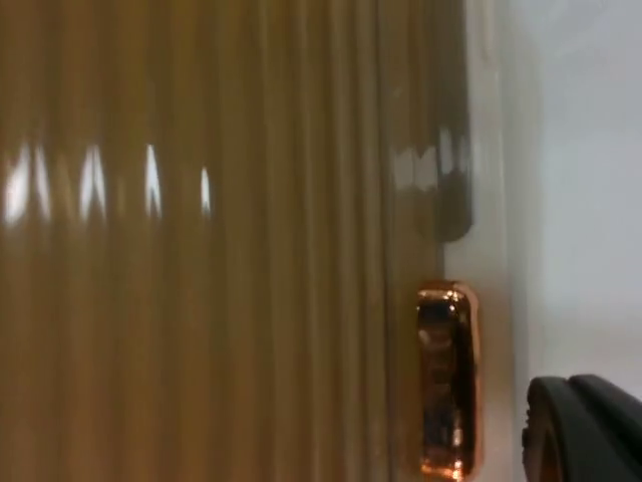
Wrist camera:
Estimate the camera's range to the surface at (586, 467). Round it.
11 cm.
From this vantage point, how far off is the surface at (583, 103)? Round it.
25 cm.
What is the depth value of the surface at (562, 267)? Round it.
26 cm.
Less than 10 cm from the camera: is that where the surface at (530, 51) is?
Nope.
Is the surface at (564, 279) in excess of 10 cm from the lens?
Yep.
Where along the depth axis is the surface at (563, 333), counting from the camera? Round it.
26 cm.
What is the direct line distance between the surface at (530, 51) and the surface at (583, 103)? Round it.
3 cm.
What distance separates the surface at (542, 83) from the camera? Round it.
26 cm.
